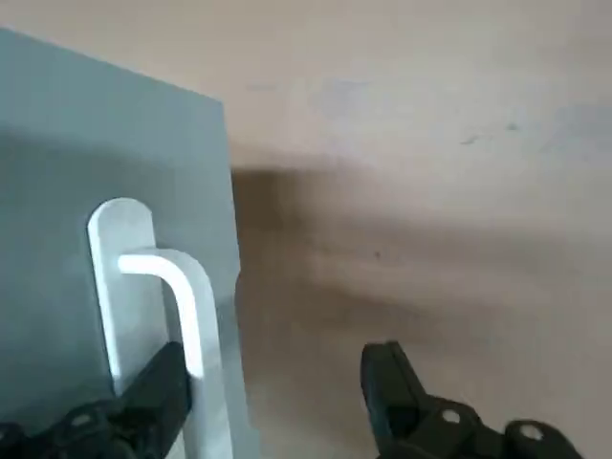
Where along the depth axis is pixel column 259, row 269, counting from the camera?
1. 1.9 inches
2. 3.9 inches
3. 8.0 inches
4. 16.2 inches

4. 16.2 inches

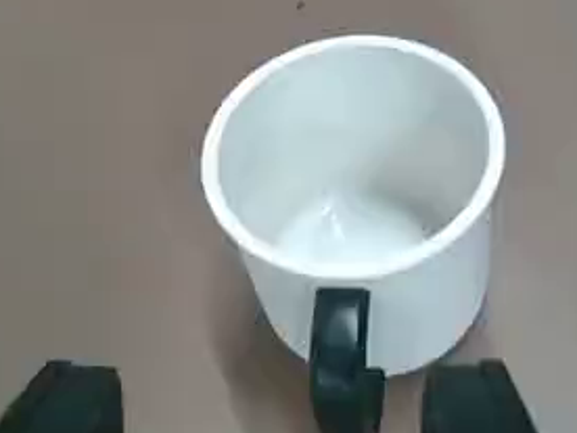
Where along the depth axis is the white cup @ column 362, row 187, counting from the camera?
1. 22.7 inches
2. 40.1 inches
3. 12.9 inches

3. 12.9 inches

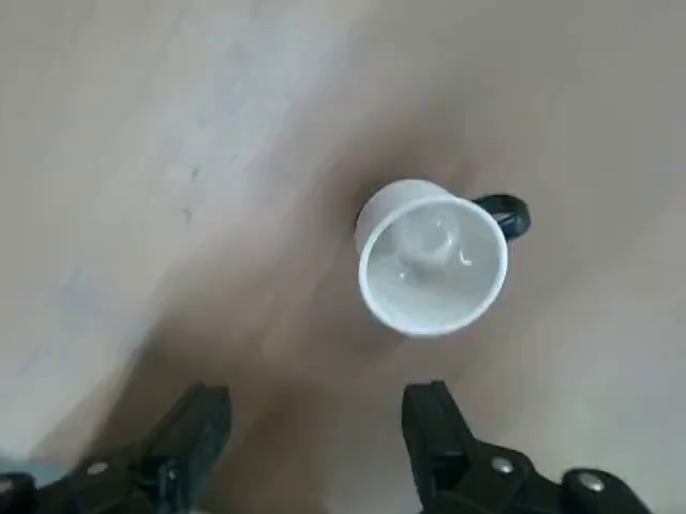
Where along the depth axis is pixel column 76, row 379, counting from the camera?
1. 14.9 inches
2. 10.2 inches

1. 14.9 inches

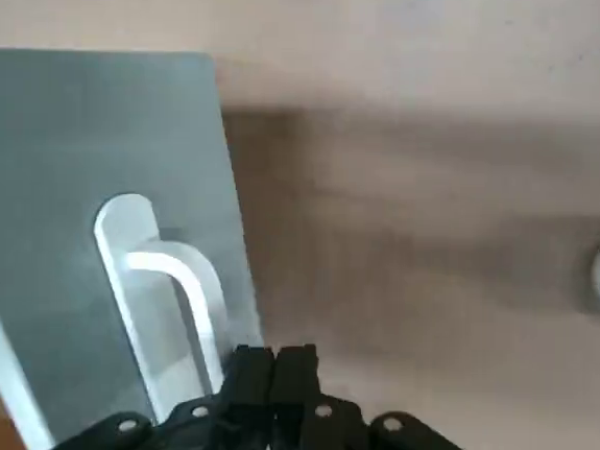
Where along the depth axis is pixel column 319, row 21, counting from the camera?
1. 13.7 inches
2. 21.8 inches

1. 13.7 inches

